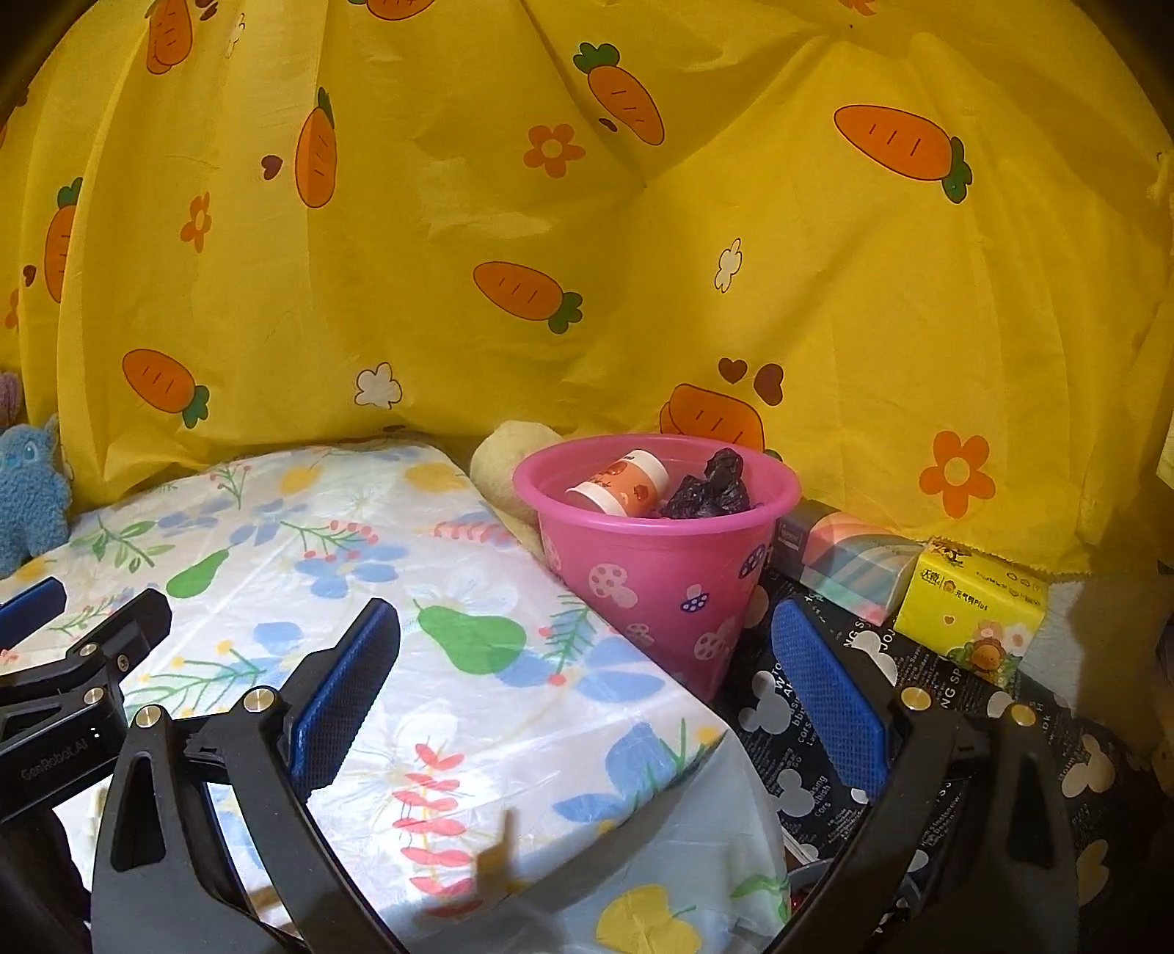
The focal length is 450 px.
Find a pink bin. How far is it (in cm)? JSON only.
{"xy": [674, 584], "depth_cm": 30.6}
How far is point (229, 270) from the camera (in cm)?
38.4
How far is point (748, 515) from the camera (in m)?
0.286
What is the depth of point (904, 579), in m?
0.340
